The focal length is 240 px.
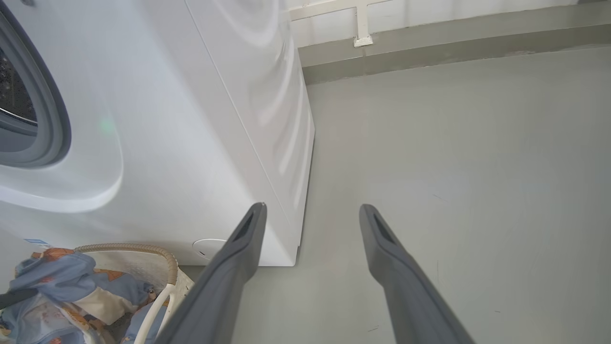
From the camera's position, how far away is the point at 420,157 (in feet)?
1.691

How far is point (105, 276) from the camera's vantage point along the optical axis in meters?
0.354

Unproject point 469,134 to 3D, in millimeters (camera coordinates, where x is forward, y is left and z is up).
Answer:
(528, -372, 85)

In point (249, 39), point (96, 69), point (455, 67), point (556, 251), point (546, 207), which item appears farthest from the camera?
point (455, 67)

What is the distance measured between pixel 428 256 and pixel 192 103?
383 millimetres

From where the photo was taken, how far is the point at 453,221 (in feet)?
1.295

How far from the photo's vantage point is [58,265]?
0.295 metres

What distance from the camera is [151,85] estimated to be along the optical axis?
0.568 ft

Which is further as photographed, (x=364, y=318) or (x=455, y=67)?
(x=455, y=67)

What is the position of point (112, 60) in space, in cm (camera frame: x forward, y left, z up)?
(16.2, 14.0, 8.0)

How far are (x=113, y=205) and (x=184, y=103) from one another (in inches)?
8.81

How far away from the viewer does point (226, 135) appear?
0.220 metres

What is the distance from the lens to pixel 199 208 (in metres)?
0.283

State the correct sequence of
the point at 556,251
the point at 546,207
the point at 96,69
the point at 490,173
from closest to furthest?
the point at 96,69, the point at 556,251, the point at 546,207, the point at 490,173

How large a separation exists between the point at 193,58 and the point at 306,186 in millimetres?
370

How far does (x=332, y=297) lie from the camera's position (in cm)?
35.6

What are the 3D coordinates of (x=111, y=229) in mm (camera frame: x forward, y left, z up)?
(353, 303, -90)

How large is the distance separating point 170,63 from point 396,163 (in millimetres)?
471

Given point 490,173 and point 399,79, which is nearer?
point 490,173

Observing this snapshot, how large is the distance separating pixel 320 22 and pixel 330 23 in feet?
0.133

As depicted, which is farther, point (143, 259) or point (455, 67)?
point (455, 67)

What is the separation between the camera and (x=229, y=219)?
0.959 feet

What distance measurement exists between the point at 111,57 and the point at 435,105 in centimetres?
69.1
